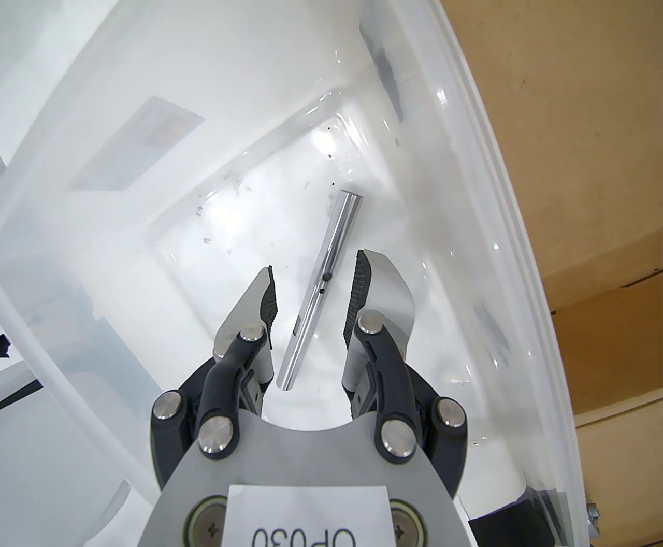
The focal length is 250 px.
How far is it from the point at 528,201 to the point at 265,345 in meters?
0.146

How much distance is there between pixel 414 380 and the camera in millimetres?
77

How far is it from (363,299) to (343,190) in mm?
74

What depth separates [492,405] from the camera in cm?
16.2

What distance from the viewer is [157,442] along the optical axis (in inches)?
2.47

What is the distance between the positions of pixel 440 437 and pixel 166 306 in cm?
21.6

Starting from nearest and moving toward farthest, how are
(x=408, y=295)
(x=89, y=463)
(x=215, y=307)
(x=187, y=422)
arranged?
1. (x=187, y=422)
2. (x=408, y=295)
3. (x=215, y=307)
4. (x=89, y=463)

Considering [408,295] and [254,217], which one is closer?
[408,295]

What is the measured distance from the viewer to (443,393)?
17.0 centimetres

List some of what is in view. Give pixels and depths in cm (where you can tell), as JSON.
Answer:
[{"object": "clear plastic bin", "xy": [466, 171]}, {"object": "slim metal rod", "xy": [326, 269], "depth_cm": 15.8}]

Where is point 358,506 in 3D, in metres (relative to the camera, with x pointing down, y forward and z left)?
(0.048, 0.048, -0.009)

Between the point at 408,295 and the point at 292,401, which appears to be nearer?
the point at 408,295

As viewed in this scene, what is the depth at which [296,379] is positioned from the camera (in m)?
0.201

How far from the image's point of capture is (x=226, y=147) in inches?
6.00

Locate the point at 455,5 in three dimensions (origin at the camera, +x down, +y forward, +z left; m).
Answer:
(-0.121, 0.103, -0.066)

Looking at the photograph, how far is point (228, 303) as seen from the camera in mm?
193

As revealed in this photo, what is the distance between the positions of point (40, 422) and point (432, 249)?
40.1cm

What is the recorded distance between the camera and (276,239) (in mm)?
165
